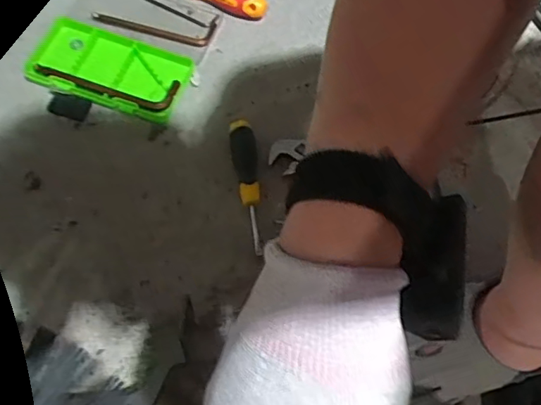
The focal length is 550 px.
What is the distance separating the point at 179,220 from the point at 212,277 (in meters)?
0.08

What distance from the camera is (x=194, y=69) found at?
2.232 ft

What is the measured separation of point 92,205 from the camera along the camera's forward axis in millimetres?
599

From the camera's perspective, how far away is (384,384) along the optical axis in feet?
0.67

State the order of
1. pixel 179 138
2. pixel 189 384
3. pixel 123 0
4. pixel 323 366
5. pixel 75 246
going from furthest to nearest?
pixel 123 0
pixel 179 138
pixel 75 246
pixel 189 384
pixel 323 366

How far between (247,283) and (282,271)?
0.35m

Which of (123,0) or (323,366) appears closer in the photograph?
(323,366)

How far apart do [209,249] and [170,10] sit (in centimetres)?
34.8

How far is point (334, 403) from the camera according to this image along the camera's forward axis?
19.9 cm

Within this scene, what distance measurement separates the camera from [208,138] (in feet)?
2.13

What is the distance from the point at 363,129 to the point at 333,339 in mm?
84

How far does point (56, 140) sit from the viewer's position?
624mm

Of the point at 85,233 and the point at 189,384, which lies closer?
the point at 189,384

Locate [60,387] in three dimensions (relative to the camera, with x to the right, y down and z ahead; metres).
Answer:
(-0.196, 0.173, 0.510)

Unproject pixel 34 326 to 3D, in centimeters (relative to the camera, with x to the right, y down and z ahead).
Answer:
(-22.9, 12.1, 53.0)

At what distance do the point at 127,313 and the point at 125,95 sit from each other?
259 mm

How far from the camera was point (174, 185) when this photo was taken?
0.62m

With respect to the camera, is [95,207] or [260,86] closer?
[95,207]

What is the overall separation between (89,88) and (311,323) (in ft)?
1.74

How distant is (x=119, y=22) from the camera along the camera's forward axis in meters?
0.70

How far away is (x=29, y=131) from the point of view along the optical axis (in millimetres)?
622

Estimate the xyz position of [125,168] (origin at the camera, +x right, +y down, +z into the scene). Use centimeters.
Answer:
(-16.4, -3.9, 61.7)

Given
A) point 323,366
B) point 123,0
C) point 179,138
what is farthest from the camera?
point 123,0
